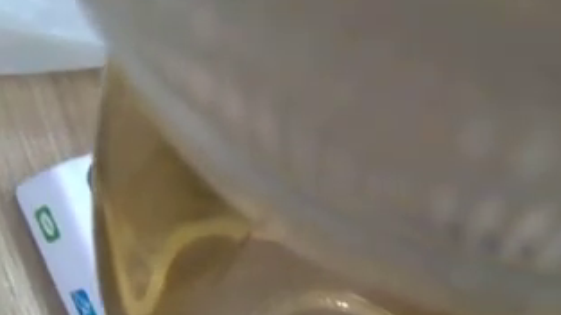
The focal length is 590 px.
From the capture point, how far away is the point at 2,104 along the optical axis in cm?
32.7

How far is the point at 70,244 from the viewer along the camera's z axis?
288mm

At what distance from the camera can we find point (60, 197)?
28.6 centimetres

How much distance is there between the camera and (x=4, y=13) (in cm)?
27.1

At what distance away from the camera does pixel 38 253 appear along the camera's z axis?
0.316 m

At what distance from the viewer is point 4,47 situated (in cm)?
29.3
